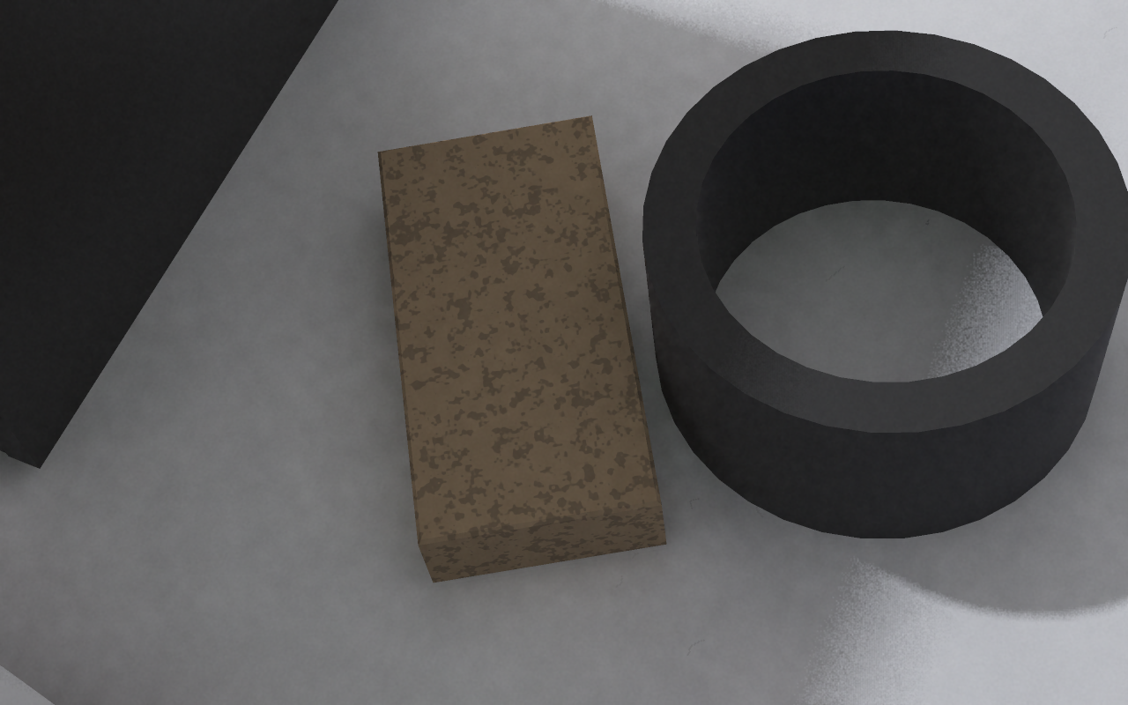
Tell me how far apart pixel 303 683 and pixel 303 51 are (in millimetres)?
170

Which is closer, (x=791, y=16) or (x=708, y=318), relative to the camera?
(x=708, y=318)

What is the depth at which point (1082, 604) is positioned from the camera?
38.4cm

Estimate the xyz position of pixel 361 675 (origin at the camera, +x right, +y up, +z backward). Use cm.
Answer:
(-4.2, -6.8, -39.2)

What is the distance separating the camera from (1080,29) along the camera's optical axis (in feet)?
1.50

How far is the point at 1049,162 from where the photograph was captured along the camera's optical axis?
0.39m

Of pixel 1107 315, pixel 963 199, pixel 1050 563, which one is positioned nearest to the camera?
pixel 1107 315

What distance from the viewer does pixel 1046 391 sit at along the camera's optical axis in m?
0.36

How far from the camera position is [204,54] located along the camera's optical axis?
43.3 centimetres

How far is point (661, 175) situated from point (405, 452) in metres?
0.09

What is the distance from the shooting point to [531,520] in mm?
383

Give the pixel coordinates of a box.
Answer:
[515,353]

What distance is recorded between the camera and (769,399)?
36.0 centimetres

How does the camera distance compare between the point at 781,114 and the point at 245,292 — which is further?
the point at 245,292

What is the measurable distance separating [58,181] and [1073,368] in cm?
21.1

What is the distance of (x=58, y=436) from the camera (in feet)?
1.40

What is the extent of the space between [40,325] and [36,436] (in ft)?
0.09

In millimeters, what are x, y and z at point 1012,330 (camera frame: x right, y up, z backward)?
(100, 5, -418)
